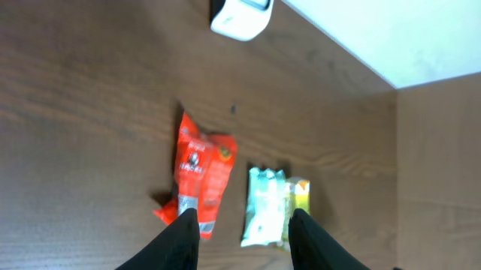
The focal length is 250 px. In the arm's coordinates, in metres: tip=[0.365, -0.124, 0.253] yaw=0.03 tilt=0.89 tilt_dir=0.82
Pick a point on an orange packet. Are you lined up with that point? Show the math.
Orange packet: pixel (206, 151)
Where the gripper would land if lowered vertically: (100, 183)
Error right in the image ≈ 0.113 m
Error up in the image ≈ 0.043 m
Image right, in the arm's axes = (cos(yaw), sin(yaw)) = (cos(0.03), sin(0.03)) = (1.000, 0.030)
Image up, in the arm's axes = (-sin(yaw), cos(yaw)) = (-0.030, 1.000)
Move = error right × image right + error up × image up = 0.113 × (1.000, 0.030) + 0.043 × (-0.030, 1.000) = (0.112, 0.046) m
New position = tip + move = (0.365, -0.124) + (0.112, 0.046) = (0.477, -0.078) m
Distance to move = √(0.112² + 0.046²) = 0.121 m
Lined up (within 0.02 m)? 0.121 ≥ 0.02, so no
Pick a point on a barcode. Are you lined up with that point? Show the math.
Barcode: pixel (206, 226)
Where the gripper would land if lowered vertically: (100, 183)
Error right in the image ≈ 0.127 m
Error up in the image ≈ -0.060 m
Image right, in the arm's axes = (cos(yaw), sin(yaw)) = (cos(0.03), sin(0.03)) = (1.000, 0.030)
Image up, in the arm's axes = (-sin(yaw), cos(yaw)) = (-0.030, 1.000)
Move = error right × image right + error up × image up = 0.127 × (1.000, 0.030) + (-0.060) × (-0.030, 1.000) = (0.129, -0.056) m
New position = tip + move = (0.365, -0.124) + (0.129, -0.056) = (0.494, -0.180) m
Distance to move = √(0.129² + (-0.056)²) = 0.141 m
Lined up (within 0.02 m)? 0.141 ≥ 0.02, so no
